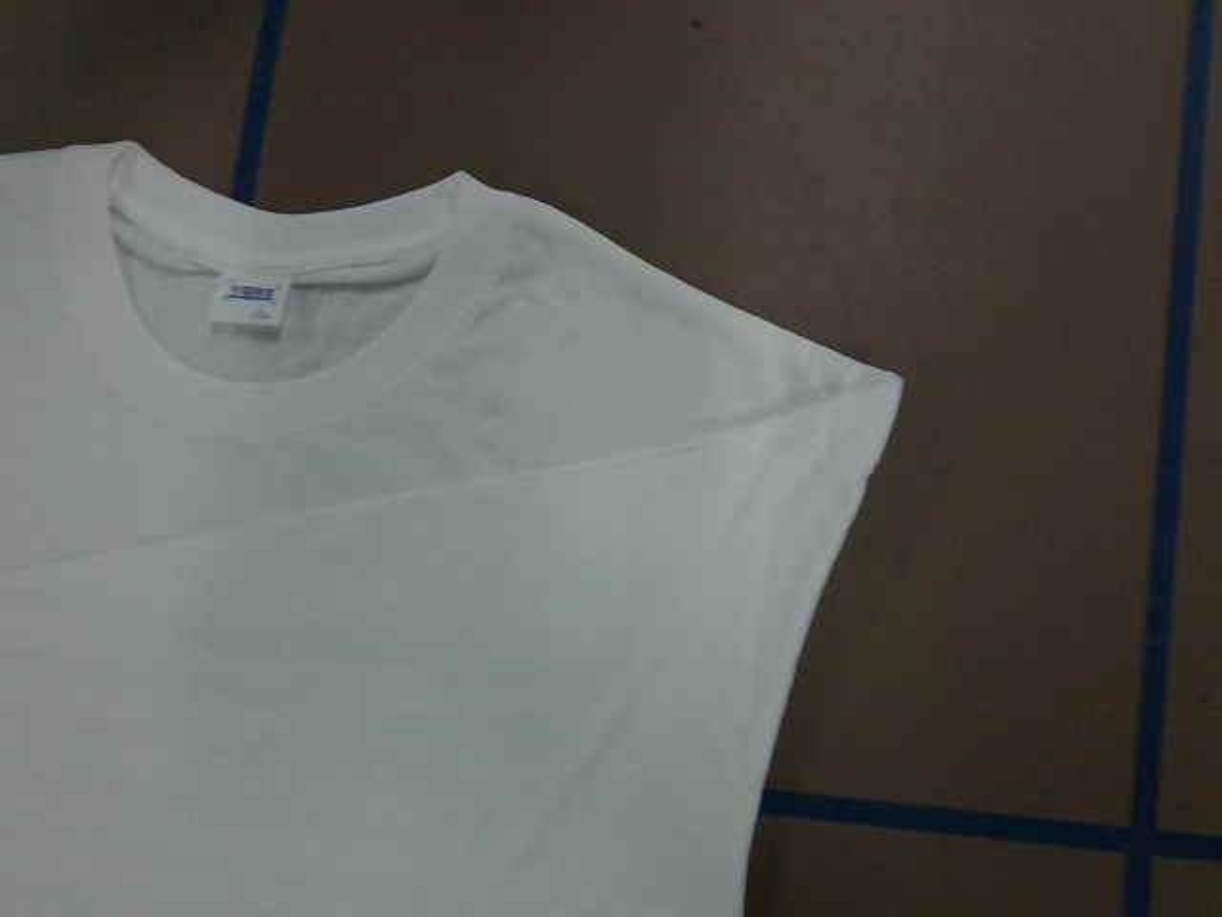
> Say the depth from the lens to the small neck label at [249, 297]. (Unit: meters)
roughly 0.37 meters
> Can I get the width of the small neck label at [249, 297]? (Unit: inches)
roughly 1 inch
